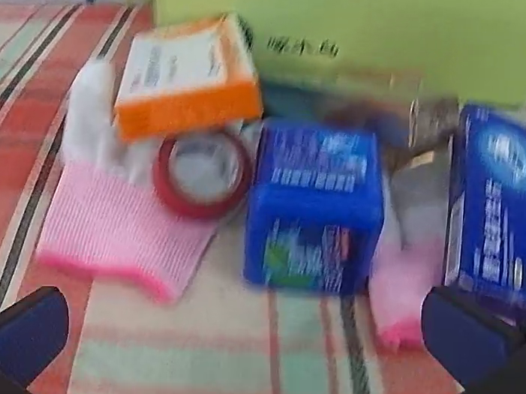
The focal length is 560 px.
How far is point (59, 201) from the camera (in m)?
0.251
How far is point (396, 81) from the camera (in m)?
0.371
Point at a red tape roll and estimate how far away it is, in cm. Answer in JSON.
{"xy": [199, 170], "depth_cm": 27.4}
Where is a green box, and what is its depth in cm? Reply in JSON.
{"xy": [341, 1], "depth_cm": 33.5}
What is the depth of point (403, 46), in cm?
35.5
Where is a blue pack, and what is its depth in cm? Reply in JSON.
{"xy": [317, 211], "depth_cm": 21.2}
